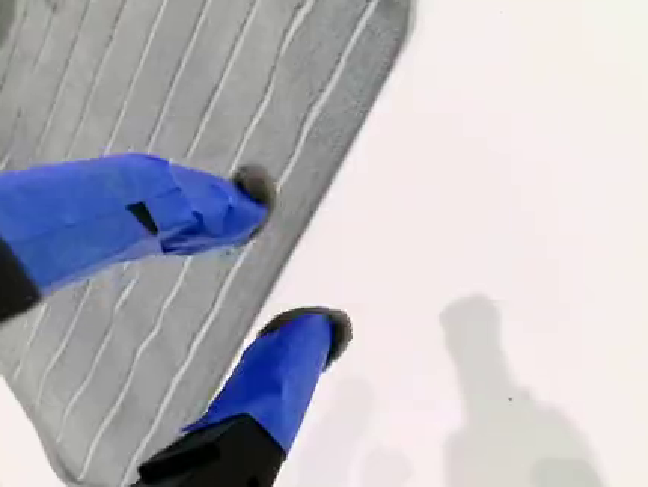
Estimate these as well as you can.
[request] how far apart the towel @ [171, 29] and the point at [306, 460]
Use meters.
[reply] They're about 0.150 meters apart.
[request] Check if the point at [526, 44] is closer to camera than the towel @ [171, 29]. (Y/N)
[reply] Y
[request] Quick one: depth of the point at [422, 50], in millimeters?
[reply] Its depth is about 189 millimeters.
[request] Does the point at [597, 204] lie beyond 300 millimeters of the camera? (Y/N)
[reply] N
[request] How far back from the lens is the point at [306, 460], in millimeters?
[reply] I'd say 217 millimeters.
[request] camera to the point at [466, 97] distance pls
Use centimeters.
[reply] 18.3 centimeters, roughly.
